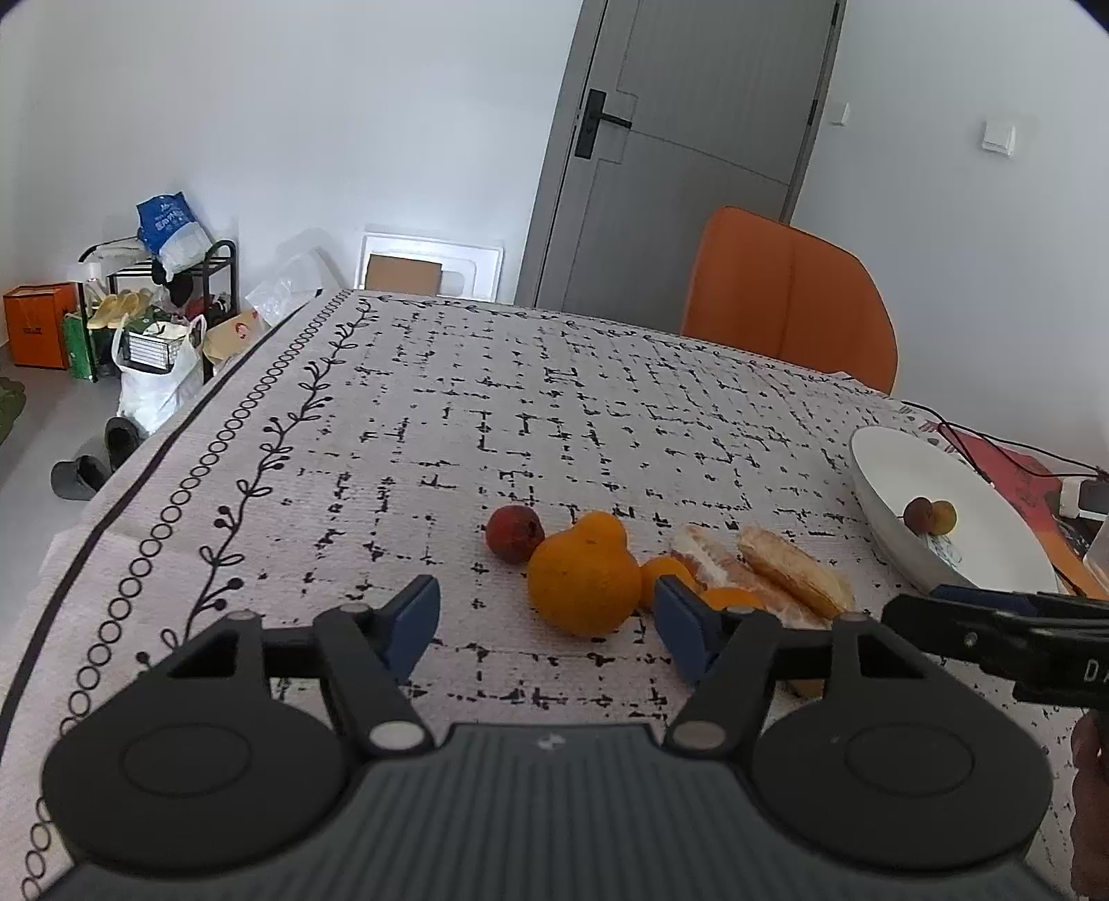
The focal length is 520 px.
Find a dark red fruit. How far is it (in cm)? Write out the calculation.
Pixel: (515, 534)
Edges: (495, 557), (531, 509)
Span in the image = sqrt((531 - 495)^2 + (557 - 509)^2) = 60 px
True span: about 2.5 cm
Depth = focal length * true span / span in the image = 520 * 2.5 / 60 = 21.7 cm
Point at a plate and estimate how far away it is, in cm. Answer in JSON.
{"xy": [894, 464], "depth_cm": 33.7}
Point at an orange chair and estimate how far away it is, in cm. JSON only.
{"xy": [791, 297], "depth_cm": 79.5}
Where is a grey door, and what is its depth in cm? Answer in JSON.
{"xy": [680, 139], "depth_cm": 138.4}
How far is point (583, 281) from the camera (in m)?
1.635
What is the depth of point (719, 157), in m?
1.420
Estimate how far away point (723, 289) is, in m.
0.694
